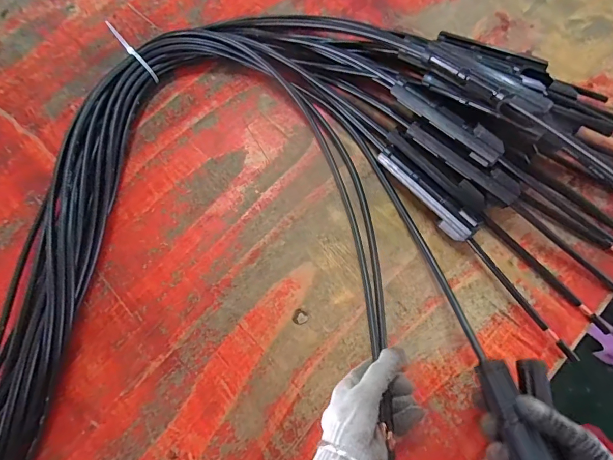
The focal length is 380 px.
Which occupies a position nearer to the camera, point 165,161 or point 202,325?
point 202,325

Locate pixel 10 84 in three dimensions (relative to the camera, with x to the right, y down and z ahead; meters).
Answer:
(-0.462, -0.228, 0.592)

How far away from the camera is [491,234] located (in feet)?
1.597

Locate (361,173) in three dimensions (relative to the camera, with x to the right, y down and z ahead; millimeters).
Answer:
(77, -77, 523)

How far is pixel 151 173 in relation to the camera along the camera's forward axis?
0.537m

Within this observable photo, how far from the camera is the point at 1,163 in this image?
0.551m

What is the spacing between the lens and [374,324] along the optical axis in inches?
17.24

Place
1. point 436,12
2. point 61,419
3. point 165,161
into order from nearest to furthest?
point 61,419 → point 165,161 → point 436,12

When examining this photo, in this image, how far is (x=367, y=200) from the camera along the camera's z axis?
1.674 ft

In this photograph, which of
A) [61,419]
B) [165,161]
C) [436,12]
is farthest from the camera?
[436,12]

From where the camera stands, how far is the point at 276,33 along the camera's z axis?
56.8 cm

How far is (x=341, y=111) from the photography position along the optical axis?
54.8 centimetres

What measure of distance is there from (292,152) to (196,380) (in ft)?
1.058

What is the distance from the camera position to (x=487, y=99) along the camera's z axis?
0.441 meters

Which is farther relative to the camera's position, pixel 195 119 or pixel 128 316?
pixel 195 119

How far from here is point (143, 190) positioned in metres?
0.529

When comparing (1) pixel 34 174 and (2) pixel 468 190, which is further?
(1) pixel 34 174

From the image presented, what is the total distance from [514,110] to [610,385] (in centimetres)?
112.9

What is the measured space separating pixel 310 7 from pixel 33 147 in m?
0.482

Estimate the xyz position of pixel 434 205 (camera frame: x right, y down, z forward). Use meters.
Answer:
(0.160, -0.030, 0.472)

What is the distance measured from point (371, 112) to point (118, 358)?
46.3 cm

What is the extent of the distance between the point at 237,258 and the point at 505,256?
34.2cm

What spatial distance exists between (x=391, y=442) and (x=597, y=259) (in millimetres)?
341
